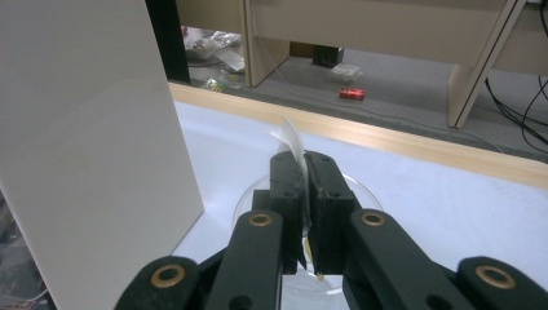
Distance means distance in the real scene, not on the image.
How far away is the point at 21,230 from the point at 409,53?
4.785 ft

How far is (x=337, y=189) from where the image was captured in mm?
81

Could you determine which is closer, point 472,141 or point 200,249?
point 200,249

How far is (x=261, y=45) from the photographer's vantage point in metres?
1.678

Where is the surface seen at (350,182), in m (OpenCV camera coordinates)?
(0.074, 0.027, 0.270)

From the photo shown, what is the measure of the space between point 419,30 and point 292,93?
726 millimetres

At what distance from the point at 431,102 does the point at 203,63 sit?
4.995 ft

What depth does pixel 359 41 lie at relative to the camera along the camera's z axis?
1334 mm

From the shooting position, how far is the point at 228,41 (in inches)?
84.33

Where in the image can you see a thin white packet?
[291, 145]

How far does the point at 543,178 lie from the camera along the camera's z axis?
0.963ft

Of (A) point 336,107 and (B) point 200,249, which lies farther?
(A) point 336,107

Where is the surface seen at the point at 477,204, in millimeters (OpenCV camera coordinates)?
(181, 44, 247)

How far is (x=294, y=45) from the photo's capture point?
6.667 feet

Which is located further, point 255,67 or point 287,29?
point 255,67

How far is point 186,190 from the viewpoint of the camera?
0.704 ft

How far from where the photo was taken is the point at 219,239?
226 mm

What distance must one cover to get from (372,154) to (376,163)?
1.4 centimetres
